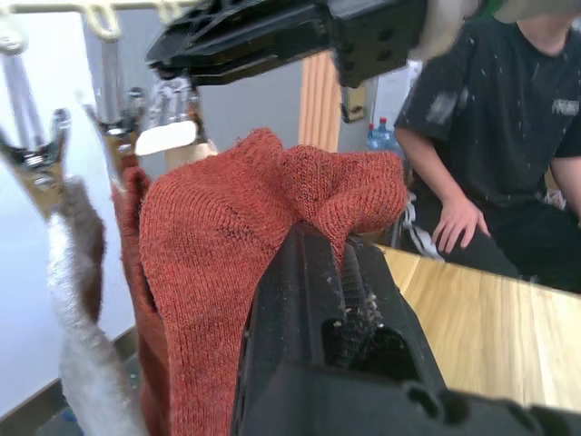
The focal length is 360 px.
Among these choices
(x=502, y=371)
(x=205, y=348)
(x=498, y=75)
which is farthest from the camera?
(x=498, y=75)

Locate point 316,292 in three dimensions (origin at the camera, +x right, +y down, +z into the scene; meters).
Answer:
(0.005, 0.013, 0.064)

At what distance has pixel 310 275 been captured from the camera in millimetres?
67

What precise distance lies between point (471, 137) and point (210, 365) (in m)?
0.94

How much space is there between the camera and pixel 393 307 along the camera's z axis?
0.07m

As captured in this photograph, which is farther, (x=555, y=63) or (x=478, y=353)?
(x=555, y=63)

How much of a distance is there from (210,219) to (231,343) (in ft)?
0.11

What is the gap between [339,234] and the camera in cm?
8.5

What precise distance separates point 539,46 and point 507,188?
13.16 inches

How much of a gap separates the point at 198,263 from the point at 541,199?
1054 mm

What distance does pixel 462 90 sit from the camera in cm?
85.5

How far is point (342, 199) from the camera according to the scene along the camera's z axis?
0.09m

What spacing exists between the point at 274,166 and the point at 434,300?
0.35m

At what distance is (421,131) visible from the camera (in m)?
0.86

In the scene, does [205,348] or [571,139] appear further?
[571,139]

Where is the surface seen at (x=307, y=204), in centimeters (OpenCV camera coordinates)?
(0.5, -0.4, 10.7)

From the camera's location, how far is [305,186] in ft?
0.35

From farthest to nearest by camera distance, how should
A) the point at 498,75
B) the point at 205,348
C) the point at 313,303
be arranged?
the point at 498,75, the point at 205,348, the point at 313,303

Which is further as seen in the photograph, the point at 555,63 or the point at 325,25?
the point at 555,63

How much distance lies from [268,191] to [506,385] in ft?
1.00

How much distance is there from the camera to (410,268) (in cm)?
46.9

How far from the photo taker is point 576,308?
1.150ft

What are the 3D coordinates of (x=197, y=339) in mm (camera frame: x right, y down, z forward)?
(-24, 31, 92)
